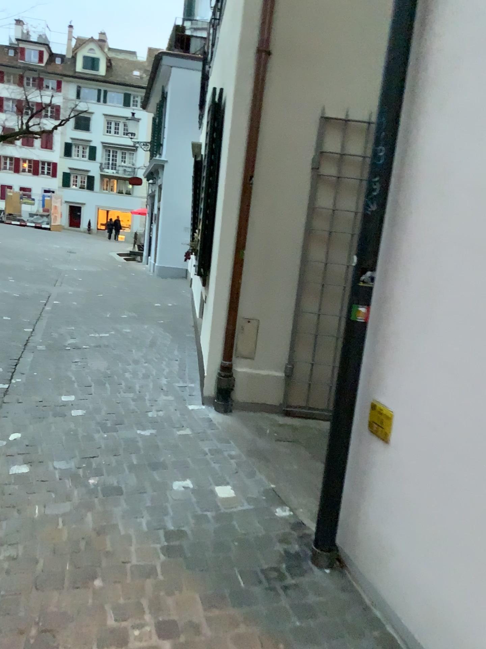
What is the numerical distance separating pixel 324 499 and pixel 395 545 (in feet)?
1.15

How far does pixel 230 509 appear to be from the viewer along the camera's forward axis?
8.32 feet

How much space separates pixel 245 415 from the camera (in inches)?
153

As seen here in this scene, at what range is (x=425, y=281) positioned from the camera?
1797 mm

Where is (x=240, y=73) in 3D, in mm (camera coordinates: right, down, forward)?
(-11, -1626, 3580)

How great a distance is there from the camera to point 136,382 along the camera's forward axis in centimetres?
431

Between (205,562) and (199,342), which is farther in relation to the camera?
(199,342)

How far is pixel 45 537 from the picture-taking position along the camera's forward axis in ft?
7.17

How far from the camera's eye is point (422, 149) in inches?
73.0

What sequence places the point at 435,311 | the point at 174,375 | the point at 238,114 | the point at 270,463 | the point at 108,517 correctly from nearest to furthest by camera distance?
the point at 435,311 < the point at 108,517 < the point at 270,463 < the point at 238,114 < the point at 174,375

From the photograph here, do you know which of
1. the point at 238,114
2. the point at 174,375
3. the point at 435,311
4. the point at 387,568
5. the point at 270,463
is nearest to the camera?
the point at 435,311

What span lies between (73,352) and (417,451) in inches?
151

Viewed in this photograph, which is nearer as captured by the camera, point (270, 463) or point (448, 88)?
point (448, 88)

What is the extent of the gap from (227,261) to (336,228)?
80 cm

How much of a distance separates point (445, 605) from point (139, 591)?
1031 millimetres

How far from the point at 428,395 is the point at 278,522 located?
3.55ft

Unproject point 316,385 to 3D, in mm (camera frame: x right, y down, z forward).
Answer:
(552, 504, 3982)

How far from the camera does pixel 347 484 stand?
221 centimetres

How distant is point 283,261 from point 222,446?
1376 millimetres

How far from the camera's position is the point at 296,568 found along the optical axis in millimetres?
2135

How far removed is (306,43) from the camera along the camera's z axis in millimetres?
3557

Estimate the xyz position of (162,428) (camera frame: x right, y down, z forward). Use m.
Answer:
(-0.52, 0.72, 3.46)

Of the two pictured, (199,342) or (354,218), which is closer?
(354,218)
